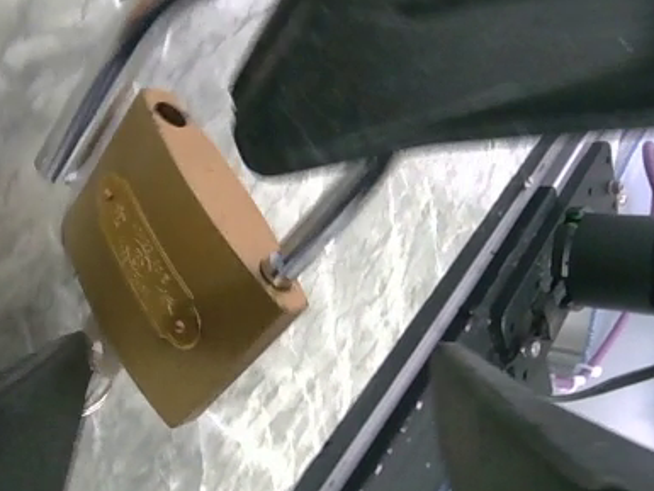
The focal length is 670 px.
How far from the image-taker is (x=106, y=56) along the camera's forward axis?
104 millimetres

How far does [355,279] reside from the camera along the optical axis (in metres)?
0.291

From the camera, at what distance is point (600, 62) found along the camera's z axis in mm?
103

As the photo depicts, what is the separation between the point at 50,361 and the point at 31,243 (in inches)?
2.50

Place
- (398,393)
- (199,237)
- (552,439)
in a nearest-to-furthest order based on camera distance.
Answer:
(552,439), (199,237), (398,393)

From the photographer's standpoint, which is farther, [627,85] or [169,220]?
[169,220]

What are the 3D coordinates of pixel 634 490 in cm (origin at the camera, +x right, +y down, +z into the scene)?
(3.3, 2.6, 7.1)

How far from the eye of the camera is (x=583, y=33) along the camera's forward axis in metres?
0.100

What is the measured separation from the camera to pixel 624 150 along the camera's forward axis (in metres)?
0.539

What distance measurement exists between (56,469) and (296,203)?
5.92 inches

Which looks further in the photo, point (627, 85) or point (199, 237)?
point (199, 237)

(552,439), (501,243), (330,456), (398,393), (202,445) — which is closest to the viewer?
(552,439)

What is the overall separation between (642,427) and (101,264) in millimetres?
684

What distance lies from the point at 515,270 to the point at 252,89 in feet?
1.099

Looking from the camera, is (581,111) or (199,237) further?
(199,237)

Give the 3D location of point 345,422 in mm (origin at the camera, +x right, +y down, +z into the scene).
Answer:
(8, 79, 296)

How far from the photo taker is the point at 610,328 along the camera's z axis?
563 mm

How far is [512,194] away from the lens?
0.411m

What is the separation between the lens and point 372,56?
10.0 cm

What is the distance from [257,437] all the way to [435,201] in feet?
0.500

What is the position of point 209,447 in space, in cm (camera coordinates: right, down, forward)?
(-4.2, 7.2, 23.1)

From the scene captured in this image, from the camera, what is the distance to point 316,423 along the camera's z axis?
0.909ft

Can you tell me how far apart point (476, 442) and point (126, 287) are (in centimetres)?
8.4
